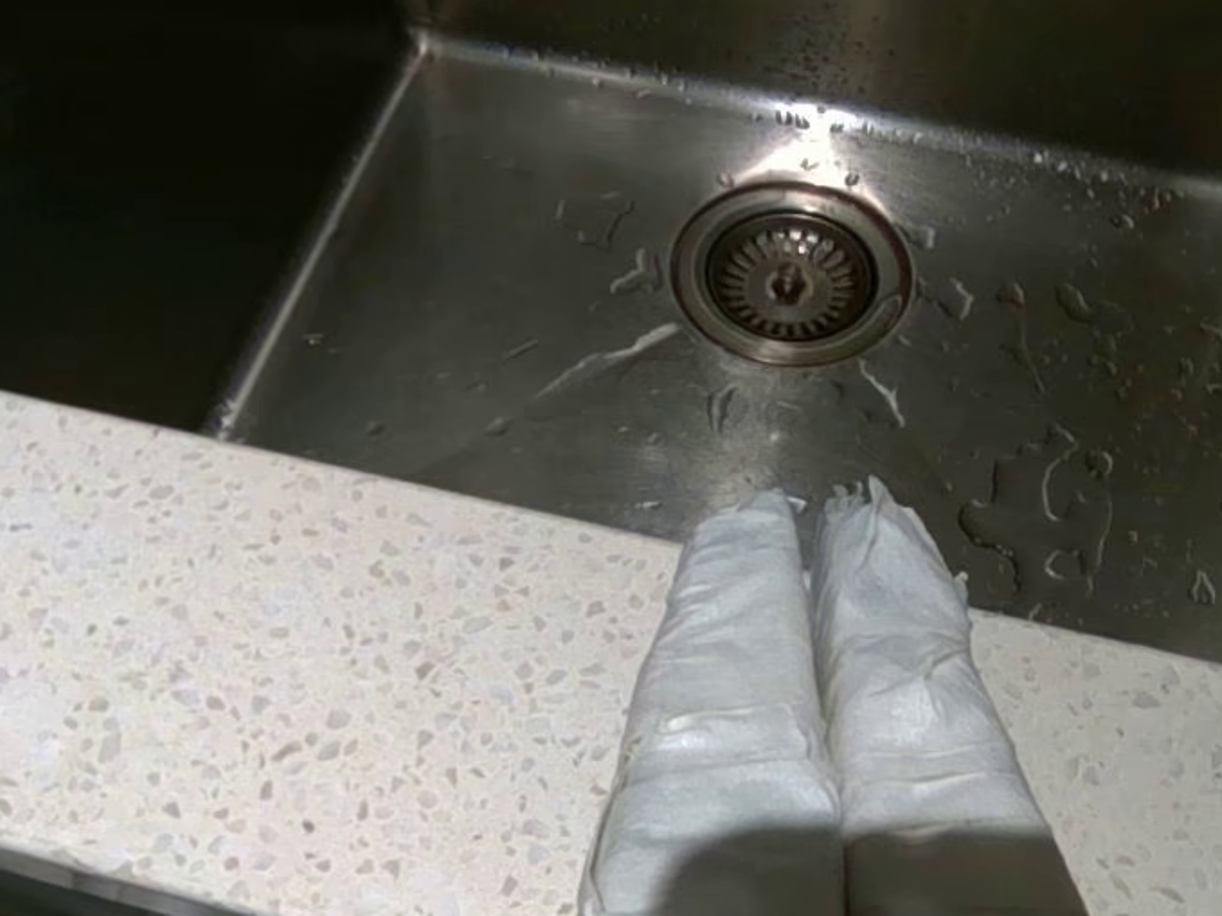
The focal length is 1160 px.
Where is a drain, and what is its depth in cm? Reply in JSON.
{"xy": [790, 258], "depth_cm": 59.6}
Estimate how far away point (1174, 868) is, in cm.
22.4
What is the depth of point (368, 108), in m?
0.628
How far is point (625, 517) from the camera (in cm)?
52.6
